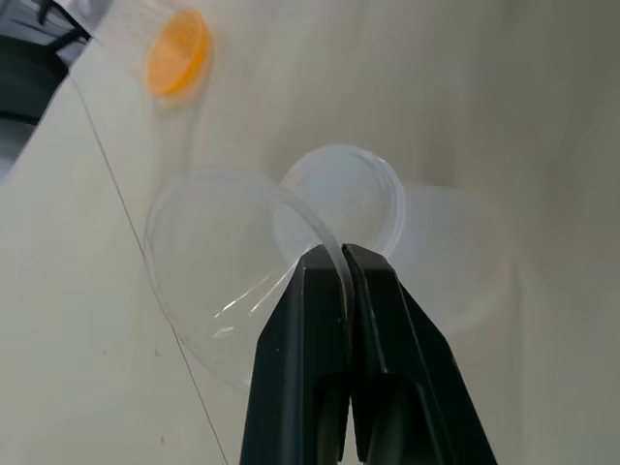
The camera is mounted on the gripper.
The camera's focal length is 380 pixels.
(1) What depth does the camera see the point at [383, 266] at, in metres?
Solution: Looks like 0.076 m.
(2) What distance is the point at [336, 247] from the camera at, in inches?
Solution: It's roughly 3.5 in from the lens.
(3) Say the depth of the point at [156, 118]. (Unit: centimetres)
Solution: 43.4 cm.
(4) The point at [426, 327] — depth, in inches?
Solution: It's roughly 2.6 in from the lens.
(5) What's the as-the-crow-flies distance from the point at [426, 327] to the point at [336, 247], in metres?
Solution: Close to 0.031 m.
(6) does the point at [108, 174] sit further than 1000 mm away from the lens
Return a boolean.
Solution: False
